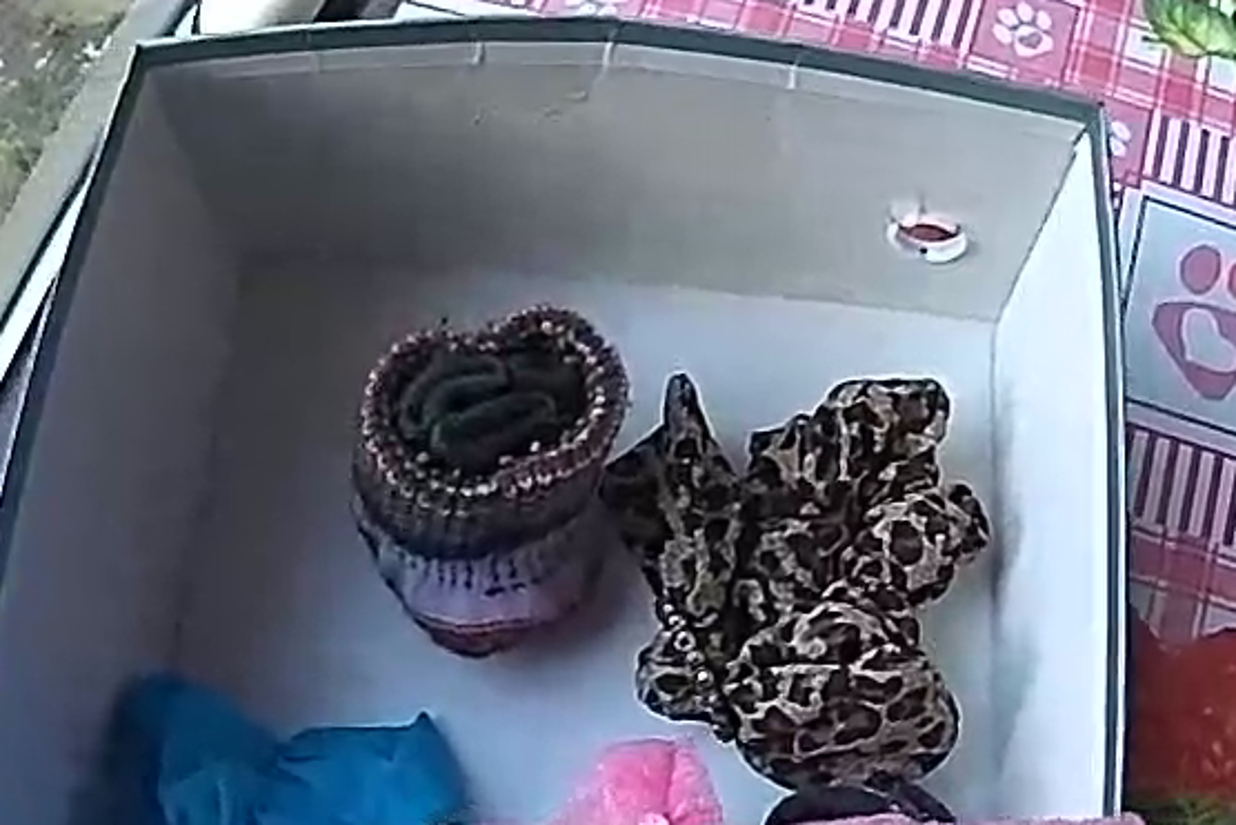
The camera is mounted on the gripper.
Would it be a mistake to describe the knitted roll as being to the left of the leopard-print scrunchie in this photo?
[A] no
[B] yes
A
Pushed sideways the long way to the frame's border, which border does the leopard-print scrunchie hit, left or right?
[A] left
[B] right
A
